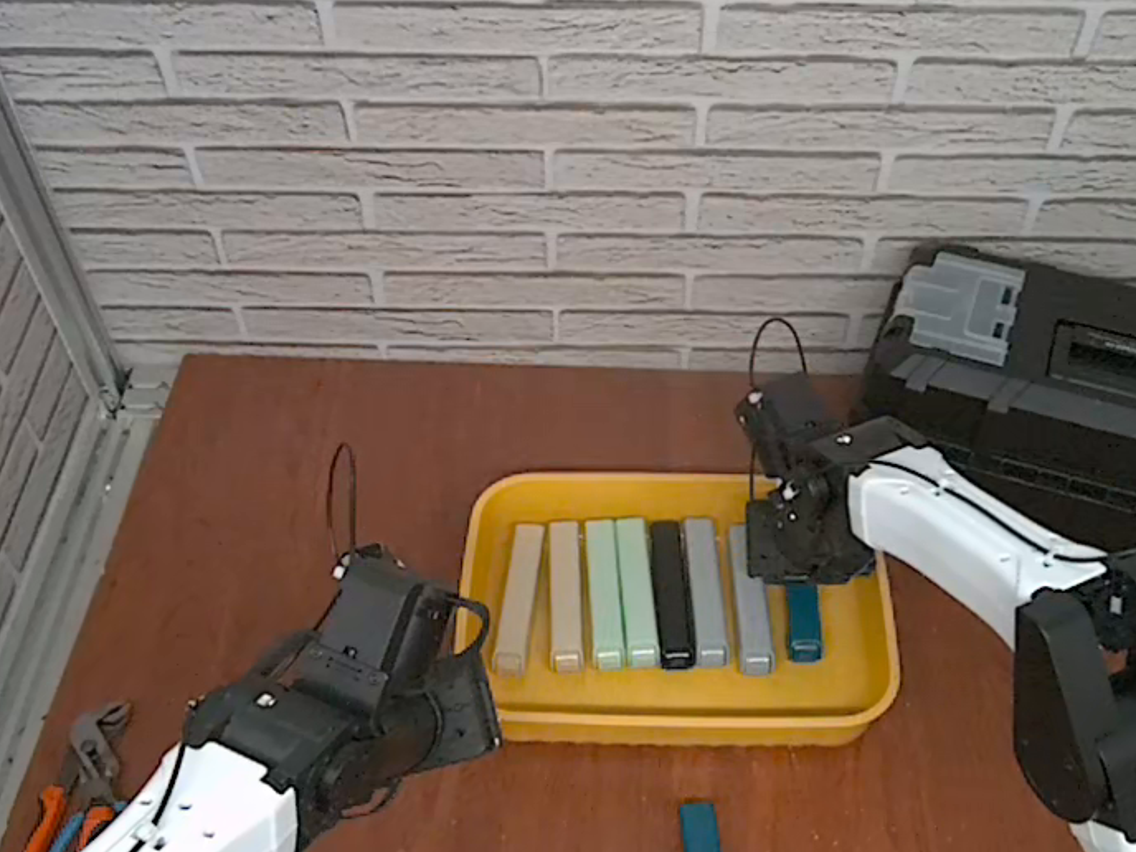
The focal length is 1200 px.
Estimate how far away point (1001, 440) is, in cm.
100.0
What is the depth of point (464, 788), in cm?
94.7
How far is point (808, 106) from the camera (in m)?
1.041
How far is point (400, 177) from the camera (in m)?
1.096
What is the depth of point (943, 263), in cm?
108.4
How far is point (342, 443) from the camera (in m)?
1.185
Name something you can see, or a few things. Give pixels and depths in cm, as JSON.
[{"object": "black folding pruner", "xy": [666, 547], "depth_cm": 106.2}, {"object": "beige folding pruner outer", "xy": [524, 553], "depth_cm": 105.7}]
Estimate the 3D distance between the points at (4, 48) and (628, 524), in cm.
65.8
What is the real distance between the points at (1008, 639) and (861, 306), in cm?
62.7
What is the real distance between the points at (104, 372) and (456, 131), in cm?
46.9
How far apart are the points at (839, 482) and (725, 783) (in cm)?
30.3
